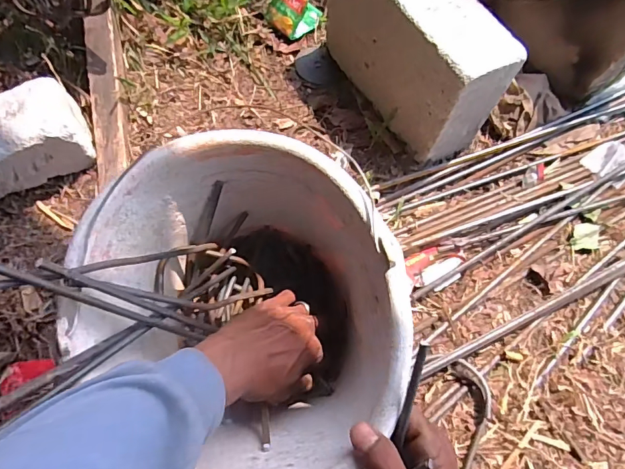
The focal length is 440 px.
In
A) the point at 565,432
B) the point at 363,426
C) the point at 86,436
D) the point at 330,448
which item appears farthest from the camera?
the point at 565,432

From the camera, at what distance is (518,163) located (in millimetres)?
630

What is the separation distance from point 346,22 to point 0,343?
0.606 meters

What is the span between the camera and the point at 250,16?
28.76 inches

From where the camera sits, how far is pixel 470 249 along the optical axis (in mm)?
569

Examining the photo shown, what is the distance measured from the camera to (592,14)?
0.568 m

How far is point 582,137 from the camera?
628 mm

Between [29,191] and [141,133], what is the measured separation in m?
0.165

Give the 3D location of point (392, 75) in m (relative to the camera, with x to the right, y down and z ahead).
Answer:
(0.111, -0.220, 0.584)

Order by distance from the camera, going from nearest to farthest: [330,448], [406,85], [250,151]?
[330,448] < [250,151] < [406,85]

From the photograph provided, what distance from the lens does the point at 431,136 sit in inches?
22.30

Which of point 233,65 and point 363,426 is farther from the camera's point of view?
point 233,65

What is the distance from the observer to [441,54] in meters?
0.476

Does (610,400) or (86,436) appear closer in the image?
(86,436)

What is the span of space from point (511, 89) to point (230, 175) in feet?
1.594

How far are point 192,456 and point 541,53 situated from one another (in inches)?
28.68

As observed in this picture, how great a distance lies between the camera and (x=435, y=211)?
59.4 centimetres

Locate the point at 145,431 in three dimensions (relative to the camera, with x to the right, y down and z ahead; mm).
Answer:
(-96, 112, 264)

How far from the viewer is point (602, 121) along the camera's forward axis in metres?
0.644

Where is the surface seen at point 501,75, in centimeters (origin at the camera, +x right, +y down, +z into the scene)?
(22.2, -18.7, 49.2)

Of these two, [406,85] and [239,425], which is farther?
[406,85]

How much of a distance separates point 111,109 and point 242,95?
19.0 cm

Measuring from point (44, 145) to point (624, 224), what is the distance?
0.758 meters
